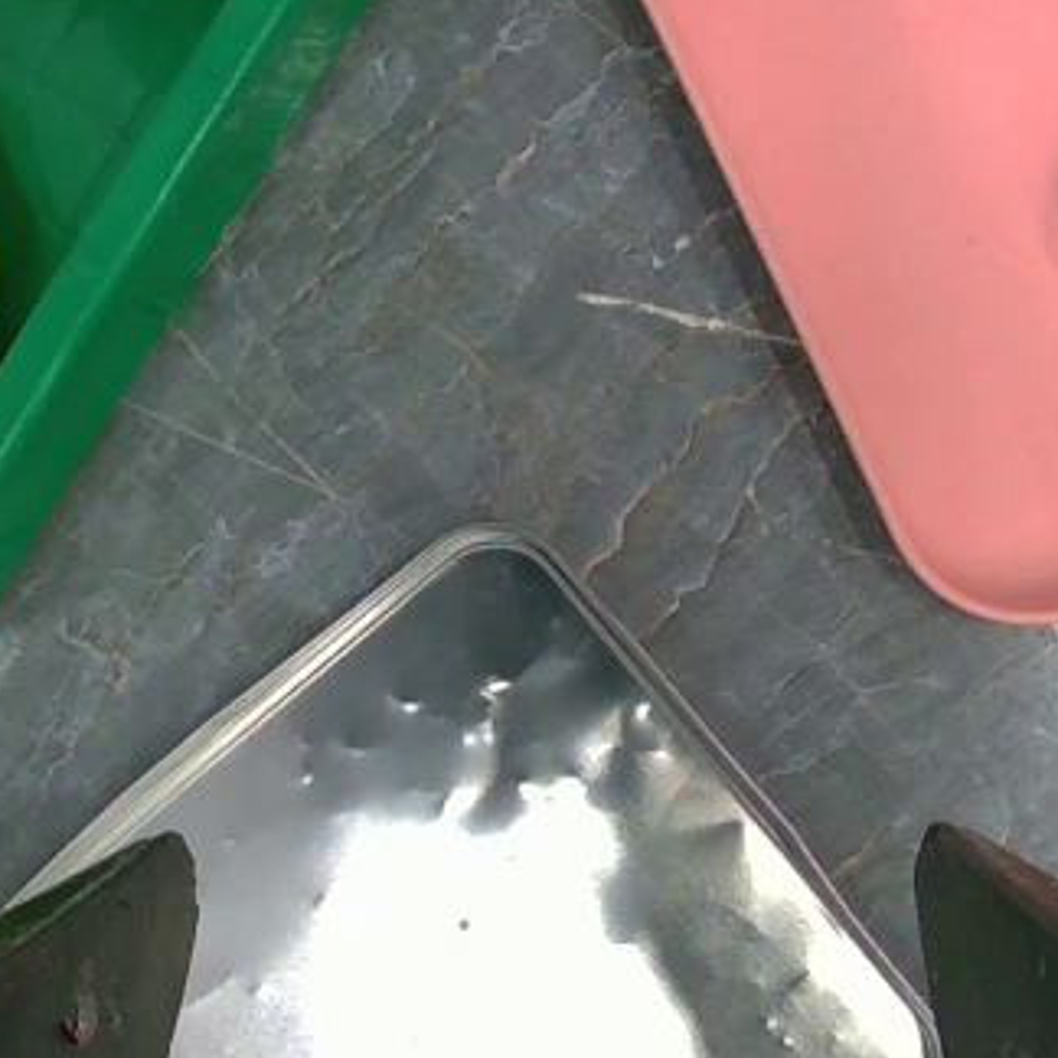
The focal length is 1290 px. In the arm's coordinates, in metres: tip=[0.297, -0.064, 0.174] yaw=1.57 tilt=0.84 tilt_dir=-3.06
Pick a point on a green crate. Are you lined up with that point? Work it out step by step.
Green crate: pixel (125, 93)
Spot straight below the gripper: (621, 748)
Gap right in the picture ≈ -0.117 m
Gap up in the picture ≈ 0.157 m
Picture right, in the arm's axes = (cos(yaw), sin(yaw)) = (cos(1.57), sin(1.57)) = (0.001, 1.000)
Picture up, in the arm's axes = (-sin(yaw), cos(yaw)) = (-1.000, 0.001)
Move = gap right · picture right + gap up · picture up = -0.117 · (0.001, 1.000) + 0.157 · (-1.000, 0.001) = (-0.157, -0.117) m
Target = tip + move = (0.297, -0.064) + (-0.157, -0.117) = (0.140, -0.181) m
Distance to move = √((-0.157)² + (-0.117)²) = 0.196 m
Lined up (within 0.02 m)? 0.196 ≥ 0.02, so no
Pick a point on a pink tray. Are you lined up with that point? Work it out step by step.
Pink tray: pixel (922, 89)
Spot straight below the gripper: (621, 748)
Gap right in the picture ≈ 0.070 m
Gap up in the picture ≈ 0.151 m
Picture right, in the arm's axes = (cos(yaw), sin(yaw)) = (cos(1.57), sin(1.57)) = (0.001, 1.000)
Picture up, in the arm's axes = (-sin(yaw), cos(yaw)) = (-1.000, 0.001)
Move = gap right · picture right + gap up · picture up = 0.070 · (0.001, 1.000) + 0.151 · (-1.000, 0.001) = (-0.151, 0.070) m
Target = tip + move = (0.297, -0.064) + (-0.151, 0.070) = (0.146, 0.006) m
Distance to move = √((-0.151)² + 0.070²) = 0.166 m
Lined up (within 0.02 m)? 0.166 ≥ 0.02, so no
